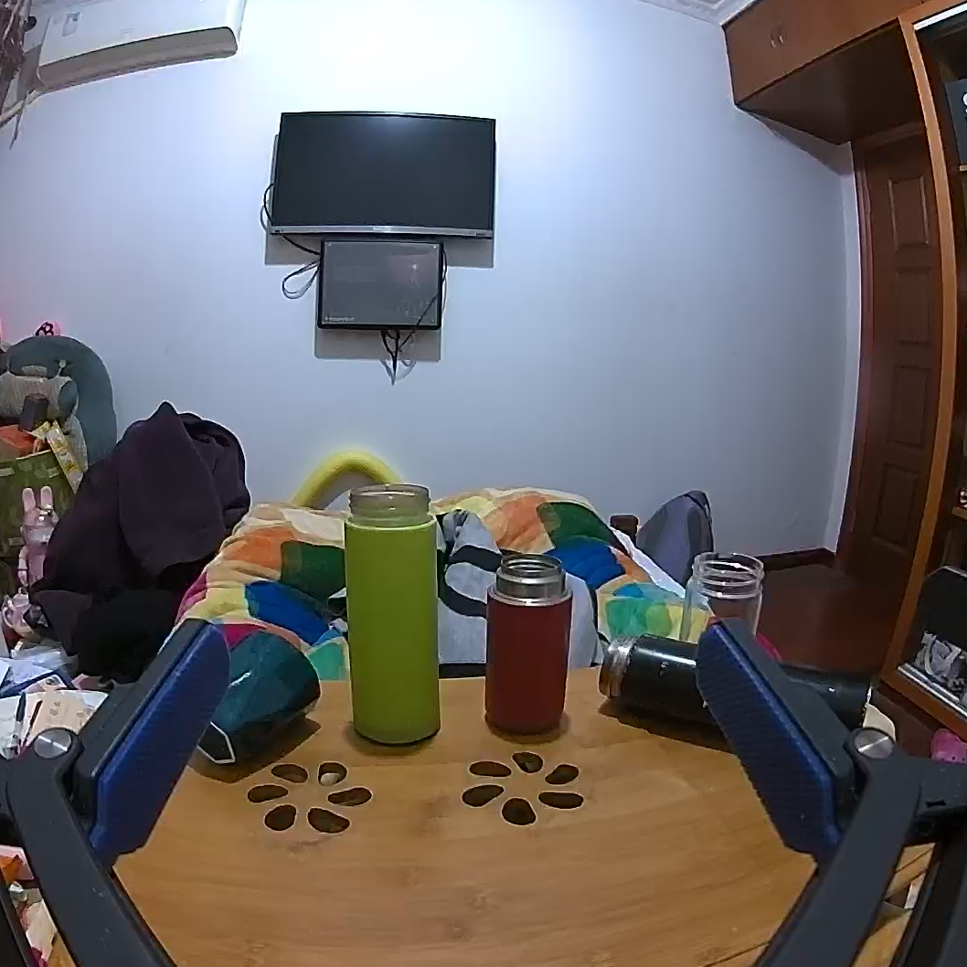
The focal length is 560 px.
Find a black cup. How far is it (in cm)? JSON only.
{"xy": [655, 677], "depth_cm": 37.5}
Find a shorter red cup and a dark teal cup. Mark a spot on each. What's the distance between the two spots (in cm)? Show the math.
Shorter red cup: pixel (527, 645), depth ≈ 36.8 cm
Dark teal cup: pixel (258, 696), depth ≈ 33.1 cm
Gap across the image ≈ 18.2 cm
Depth gap = 36.8 − 33.1 = 3.7 cm
Straight-line distance = √(gap across the image² + depth gap²) = √(18.2² + 3.7²) = 18.6 cm
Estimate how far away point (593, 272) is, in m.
1.908
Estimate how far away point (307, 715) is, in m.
0.392
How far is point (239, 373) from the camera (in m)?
1.776
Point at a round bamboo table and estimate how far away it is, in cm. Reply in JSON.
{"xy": [463, 897], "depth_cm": 22.1}
